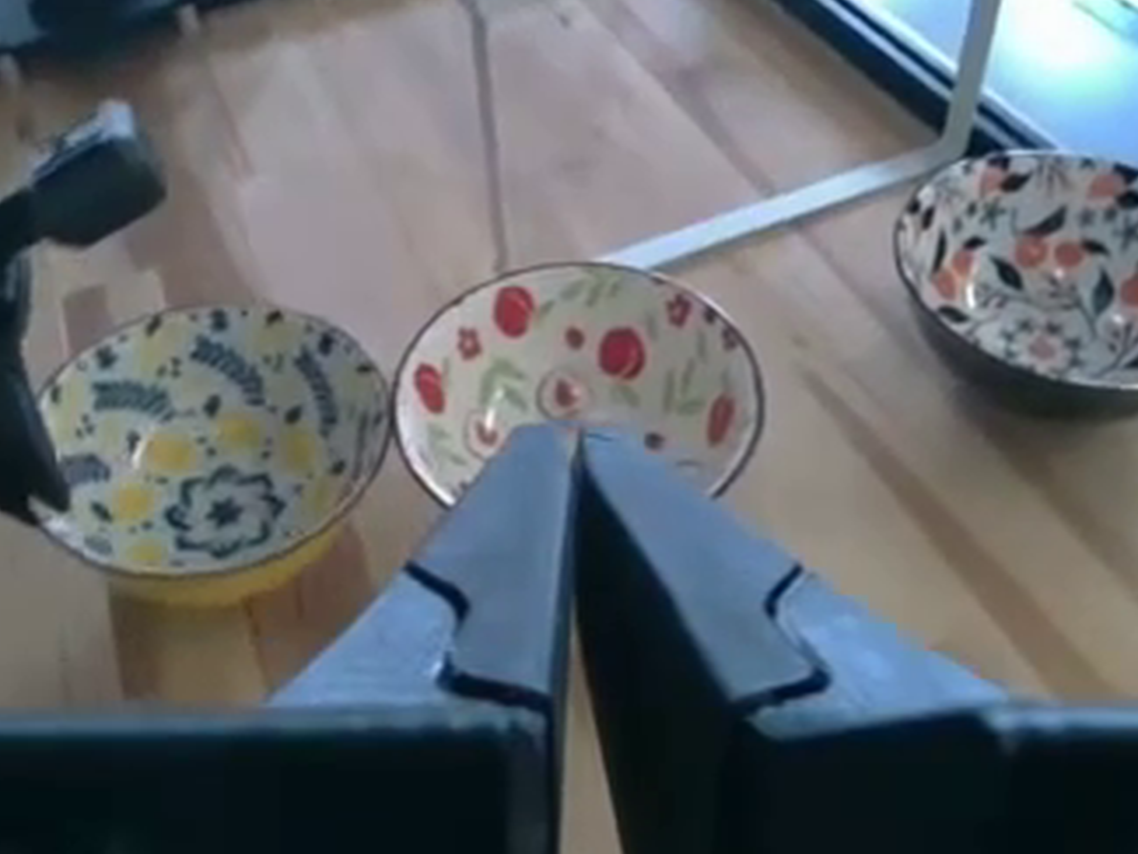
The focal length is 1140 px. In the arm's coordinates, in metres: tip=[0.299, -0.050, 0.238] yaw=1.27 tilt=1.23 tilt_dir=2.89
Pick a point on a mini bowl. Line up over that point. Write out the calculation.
Mini bowl: at (1090, 288)
Spot straight below the gripper: below the picture
Gap right in the picture ≈ 0.198 m
Gap up in the picture ≈ 0.258 m
Picture right, in the arm's axes = (cos(yaw), sin(yaw)) = (cos(1.27), sin(1.27)) = (0.296, 0.955)
Picture up, in the arm's axes = (-sin(yaw), cos(yaw)) = (-0.955, 0.296)
Move = gap right × picture right + gap up × picture up = 0.198 × (0.296, 0.955) + 0.258 × (-0.955, 0.296) = (-0.188, 0.265) m
Goal = tip + move = (0.299, -0.050) + (-0.188, 0.265) = (0.111, 0.215) m
Distance to move = √((-0.188)² + 0.265²) = 0.325 m
Lined up to begin with (within 0.02 m)? 0.325 ≥ 0.02, so no
